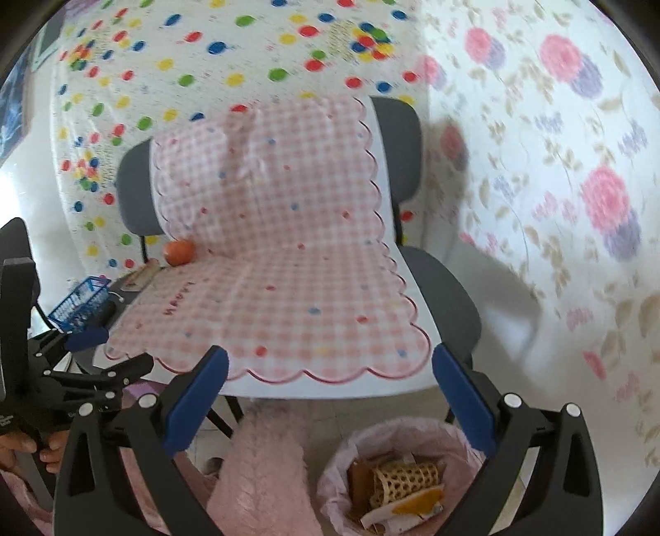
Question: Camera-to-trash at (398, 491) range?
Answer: 31.6 cm

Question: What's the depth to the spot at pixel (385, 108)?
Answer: 47.4 cm

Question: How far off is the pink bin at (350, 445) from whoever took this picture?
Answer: 36.2 cm

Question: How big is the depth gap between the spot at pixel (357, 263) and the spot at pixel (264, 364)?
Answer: 20.2 cm

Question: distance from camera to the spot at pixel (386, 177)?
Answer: 52.2 cm

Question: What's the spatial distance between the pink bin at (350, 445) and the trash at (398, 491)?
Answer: 13.0 cm

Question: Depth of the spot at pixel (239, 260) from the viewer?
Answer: 57.2 cm

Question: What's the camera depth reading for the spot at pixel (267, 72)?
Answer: 52.4 cm

